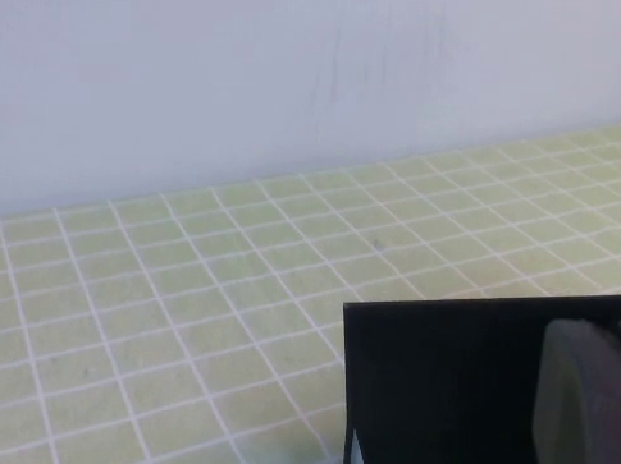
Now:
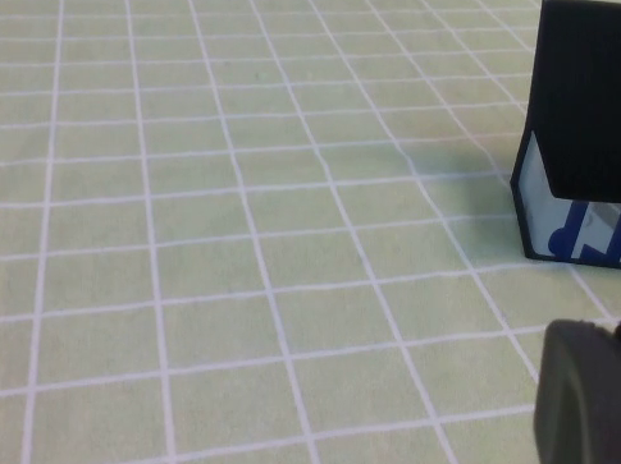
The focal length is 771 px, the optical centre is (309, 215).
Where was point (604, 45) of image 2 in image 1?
[402, 352]
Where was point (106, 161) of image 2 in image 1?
out of view
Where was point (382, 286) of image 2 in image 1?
out of view
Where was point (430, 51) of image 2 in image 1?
[258, 305]
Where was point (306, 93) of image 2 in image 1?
[138, 387]
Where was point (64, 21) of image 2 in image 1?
out of view
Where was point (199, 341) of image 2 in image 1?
out of view
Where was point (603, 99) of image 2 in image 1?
[409, 402]
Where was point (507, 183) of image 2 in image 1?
out of view
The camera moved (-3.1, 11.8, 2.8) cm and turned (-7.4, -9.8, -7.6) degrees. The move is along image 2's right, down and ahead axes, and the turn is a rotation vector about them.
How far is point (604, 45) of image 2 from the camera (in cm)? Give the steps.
Match in image 1: (402, 352)
Lens distortion: small
Corrected for the turn = (402, 352) rotated by (7.4, 9.8, 7.6) degrees = (524, 274)
Shift in y = 274 - 45 = 229 px
Pixels from centre = 274 - 215 = 59 px
Depth = (focal length * move down - pixels from centre * move ahead) / shift = (771 * 11.8 - 59 * 2.8) / 229 = (9097.8 - 165.2) / 229 = 8932.6 / 229 = 39.0 cm
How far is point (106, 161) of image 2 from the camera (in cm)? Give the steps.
Match in image 1: out of view, so can't triangulate
Estimated depth: about 42.9 cm
